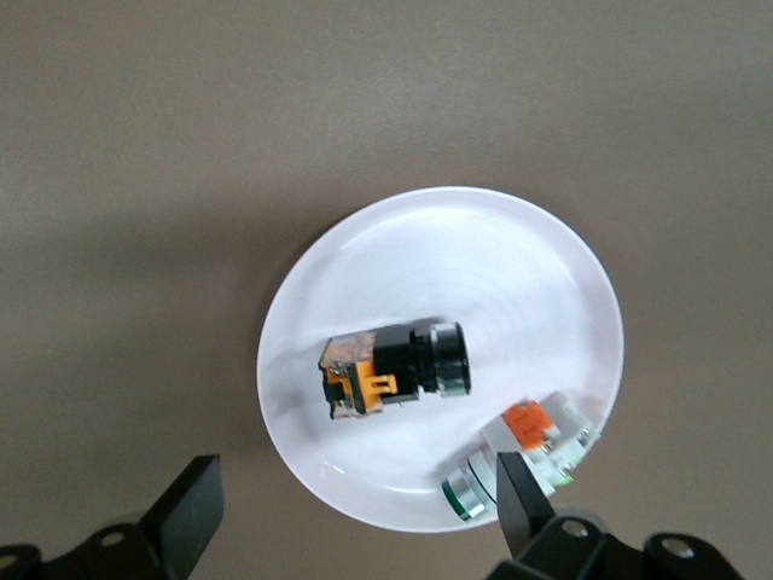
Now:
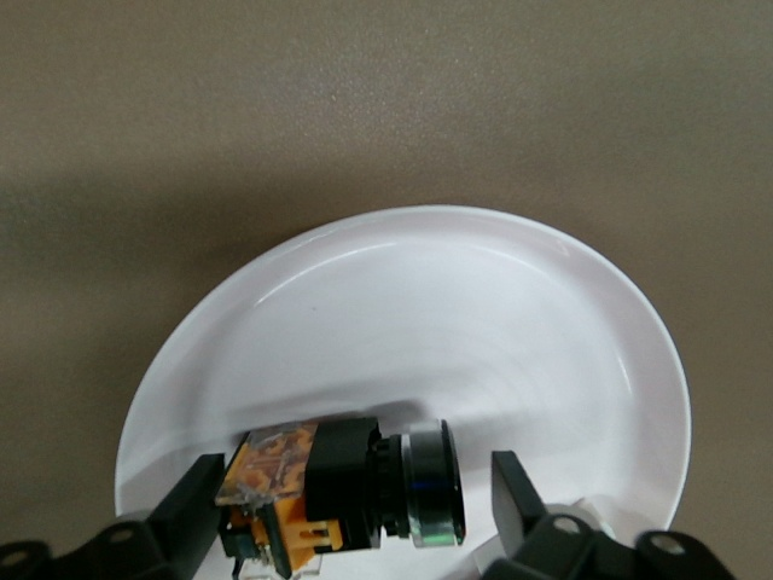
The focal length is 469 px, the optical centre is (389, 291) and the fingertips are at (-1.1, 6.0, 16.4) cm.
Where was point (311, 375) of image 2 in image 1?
[371, 299]
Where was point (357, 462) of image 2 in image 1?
[404, 342]
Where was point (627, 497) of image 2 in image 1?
[586, 388]
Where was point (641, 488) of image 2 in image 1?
[595, 381]
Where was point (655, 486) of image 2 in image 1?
[603, 378]
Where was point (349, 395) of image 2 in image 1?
[396, 313]
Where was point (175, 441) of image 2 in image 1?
[287, 344]
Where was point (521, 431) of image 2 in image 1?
[510, 340]
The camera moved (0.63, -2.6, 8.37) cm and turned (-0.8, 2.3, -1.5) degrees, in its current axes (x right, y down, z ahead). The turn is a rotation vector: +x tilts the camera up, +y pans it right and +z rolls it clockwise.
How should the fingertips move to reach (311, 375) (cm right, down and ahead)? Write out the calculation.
In image 1: (371, 299)
Lens distortion: small
With the camera's turn undone = (371, 299) rotated by (0.8, -2.3, 1.5) degrees = (352, 292)
Parallax in y = 292 - 375 = -83 px
Pixels from centre = 292 - 291 = 1 px
Depth = (focal length * move down - pixels from centre * move ahead) / parallax = (469 * (-2.6) - 1 * 8.37) / (-83) = (-1219.4 - 8.37) / (-83) = -1227.77 / (-83) = 14.8 cm
Right of the camera = (x - centre x) * depth / focal length = (311 - 389) * 14.8 / 469 = -2.5 cm
Down from the camera = (y - centre y) * depth / focal length = (375 - 291) * 14.8 / 469 = 2.7 cm
From the fingertips = (right, down, depth) - fingertips = (-2.5, 2.7, 14.8) - (-1.1, 6.0, 16.4) = (-1.4, -3.3, -1.6) cm
Between the fingers? no
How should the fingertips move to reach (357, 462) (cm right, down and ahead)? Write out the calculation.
In image 1: (404, 342)
Lens distortion: small
With the camera's turn undone = (404, 342) rotated by (0.8, -2.3, 1.5) degrees = (384, 335)
Parallax in y = 335 - 462 = -127 px
Pixels from centre = 335 - 291 = 44 px
Depth = (focal length * move down - pixels from centre * move ahead) / parallax = (469 * (-2.6) - 44 * 8.37) / (-127) = (-1219.4 - 368.28) / (-127) = -1587.68 / (-127) = 12.5 cm
Right of the camera = (x - centre x) * depth / focal length = (357 - 389) * 12.5 / 469 = -0.9 cm
Down from the camera = (y - centre y) * depth / focal length = (462 - 291) * 12.5 / 469 = 4.6 cm
From the fingertips = (right, down, depth) - fingertips = (-0.9, 4.6, 12.5) - (-1.1, 6.0, 16.4) = (0.2, -1.4, -3.9) cm
Between the fingers? no
